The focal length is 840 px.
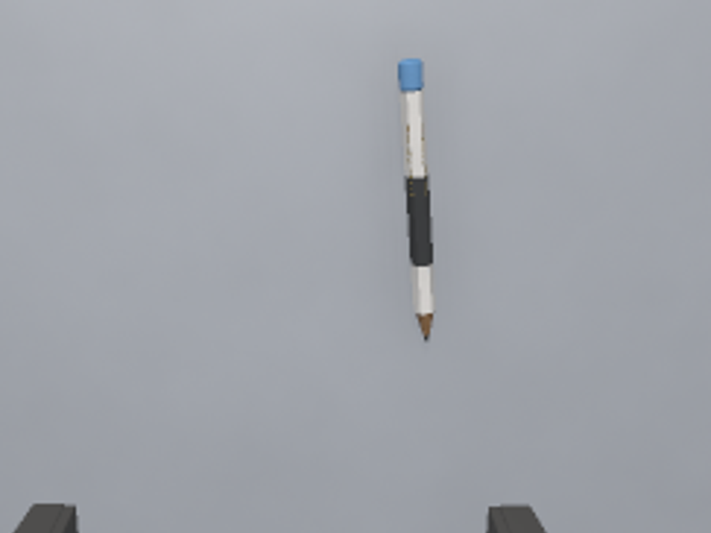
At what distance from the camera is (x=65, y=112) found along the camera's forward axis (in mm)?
278

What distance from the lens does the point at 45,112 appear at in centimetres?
27.8

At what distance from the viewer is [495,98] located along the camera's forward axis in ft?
0.945

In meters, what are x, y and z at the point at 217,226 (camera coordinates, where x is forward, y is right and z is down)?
(0.294, -0.049, -0.014)

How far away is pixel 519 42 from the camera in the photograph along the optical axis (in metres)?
0.283

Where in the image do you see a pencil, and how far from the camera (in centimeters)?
(416, 191), 28.8 centimeters

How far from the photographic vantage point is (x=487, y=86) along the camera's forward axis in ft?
0.940

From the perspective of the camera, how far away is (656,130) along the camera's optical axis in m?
0.296

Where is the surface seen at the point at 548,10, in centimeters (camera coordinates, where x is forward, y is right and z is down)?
(28.1, 6.3, -8.4)

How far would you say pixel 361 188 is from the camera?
294 mm

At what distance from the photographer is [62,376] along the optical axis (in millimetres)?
307
